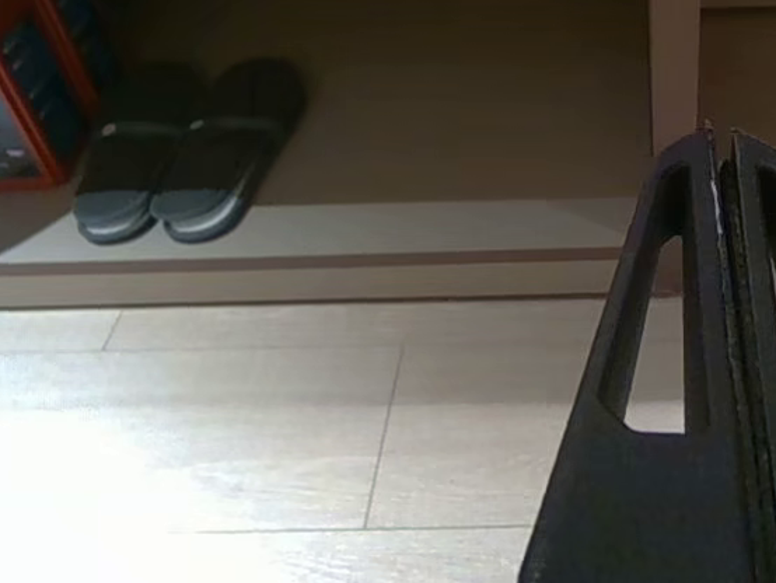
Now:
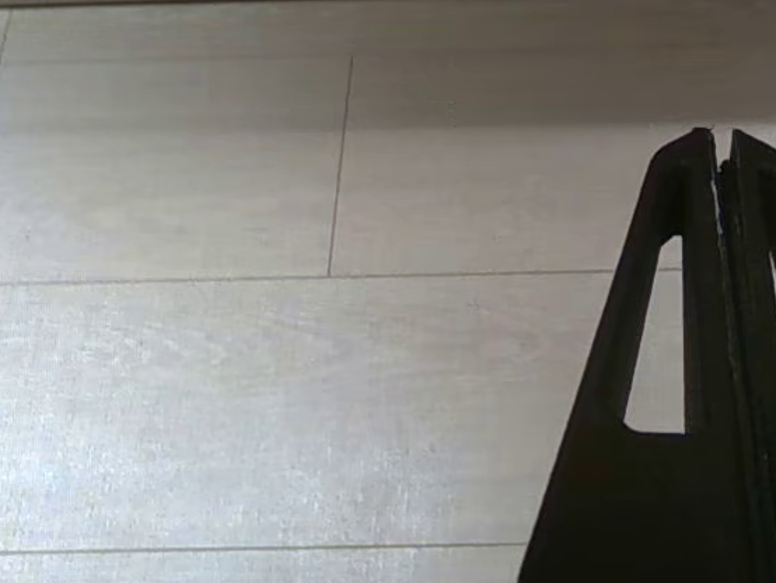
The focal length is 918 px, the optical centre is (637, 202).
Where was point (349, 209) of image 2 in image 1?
[388, 470]
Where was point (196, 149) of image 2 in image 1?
[261, 419]
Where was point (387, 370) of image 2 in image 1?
out of view
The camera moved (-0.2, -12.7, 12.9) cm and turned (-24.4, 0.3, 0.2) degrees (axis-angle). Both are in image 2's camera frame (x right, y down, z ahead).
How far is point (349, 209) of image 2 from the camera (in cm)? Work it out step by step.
Same point in image 1: (388, 470)
Lens distortion: small
With the camera's turn undone = (388, 470) rotated by (24.4, -0.3, -0.2) degrees = (391, 72)
Parallax in y = 72 - 209 = -137 px
Pixels from centre = 72 - 202 = -130 px
Depth = (focal length * move down - pixels from centre * move ahead) / parallax = (918 * (-12.7) - (-130) * 12.9) / (-137) = (-11658.6 - (-1677)) / (-137) = -9981.6 / (-137) = 72.9 cm
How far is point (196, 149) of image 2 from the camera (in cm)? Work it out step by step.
Same point in image 1: (261, 419)
Lens distortion: small
With the camera's turn undone = (261, 419) rotated by (24.4, -0.3, -0.2) degrees = (259, 23)
Parallax in y = 23 - 149 = -126 px
Pixels from centre = 23 - 202 = -179 px
Depth = (focal length * move down - pixels from centre * move ahead) / parallax = (918 * (-12.7) - (-179) * 12.9) / (-126) = (-11658.6 - (-2309.1)) / (-126) = -9349.5 / (-126) = 74.2 cm
